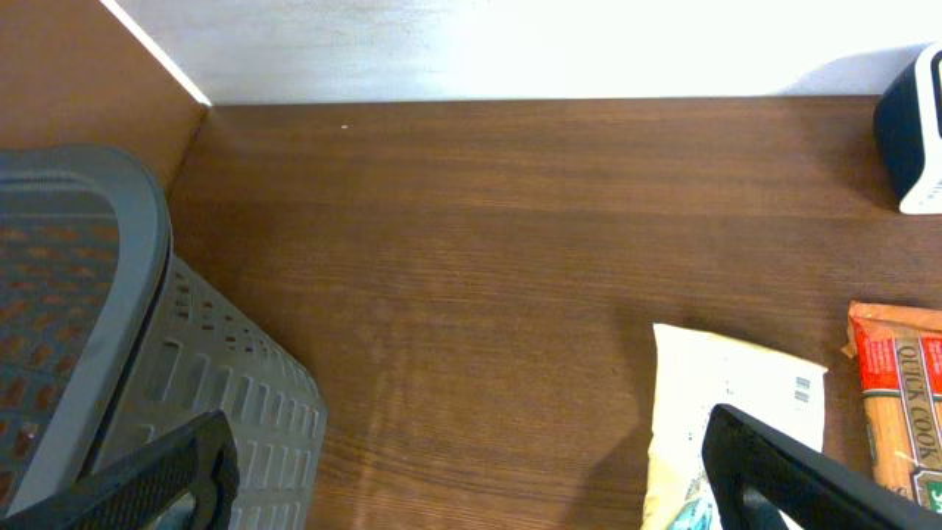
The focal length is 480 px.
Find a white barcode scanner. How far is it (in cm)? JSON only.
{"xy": [907, 117], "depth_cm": 42.0}
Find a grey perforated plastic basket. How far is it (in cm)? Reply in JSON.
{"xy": [90, 402], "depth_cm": 16.2}
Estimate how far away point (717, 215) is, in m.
0.457
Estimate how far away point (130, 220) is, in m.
0.197
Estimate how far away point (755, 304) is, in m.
0.415
